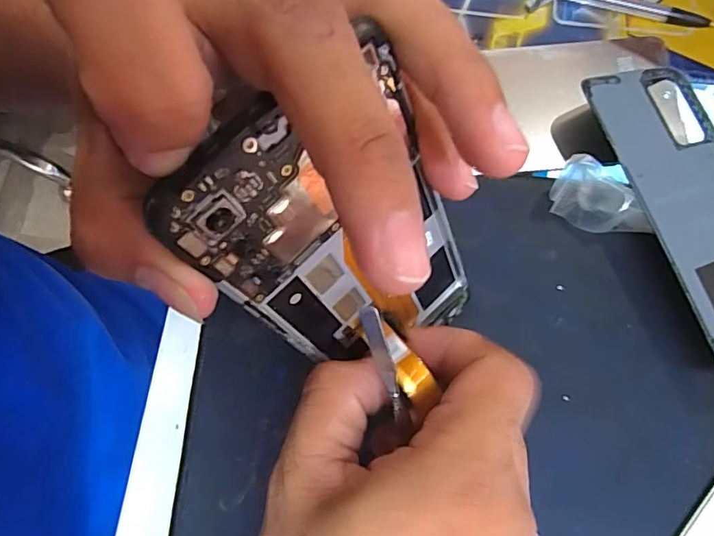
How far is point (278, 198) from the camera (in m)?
0.173
